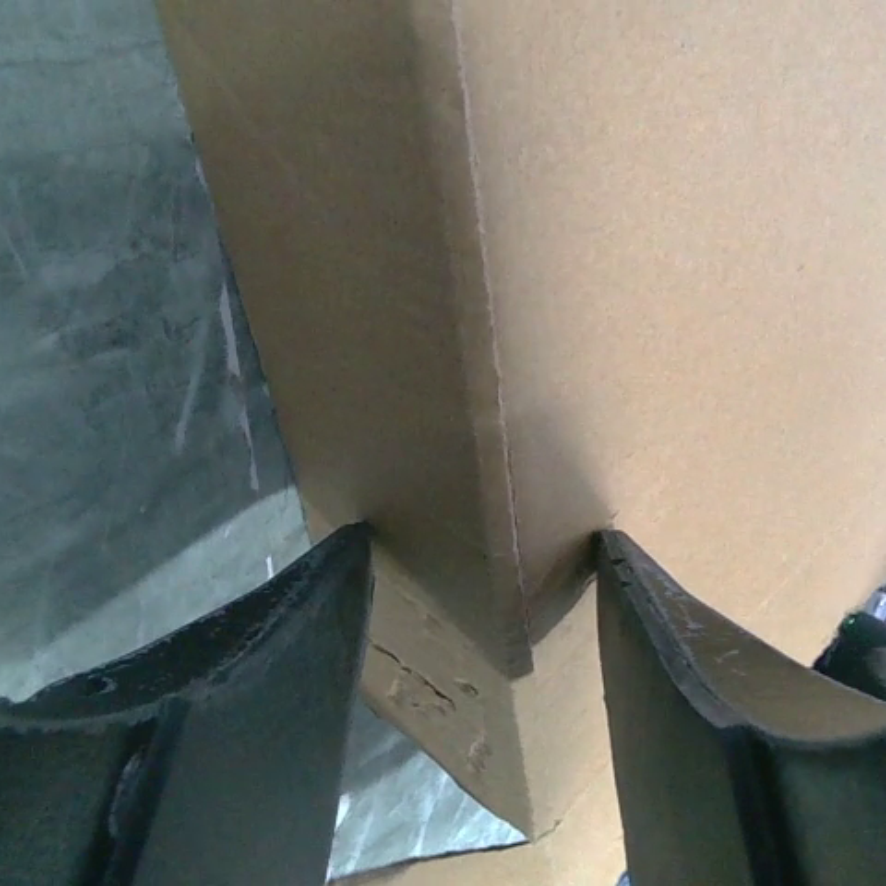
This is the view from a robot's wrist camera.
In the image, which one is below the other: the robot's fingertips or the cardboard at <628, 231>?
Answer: The robot's fingertips
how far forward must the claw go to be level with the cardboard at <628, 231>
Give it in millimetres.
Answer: About 18 millimetres
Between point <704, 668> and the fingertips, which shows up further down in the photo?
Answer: Point <704, 668>
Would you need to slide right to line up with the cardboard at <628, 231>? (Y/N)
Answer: Y
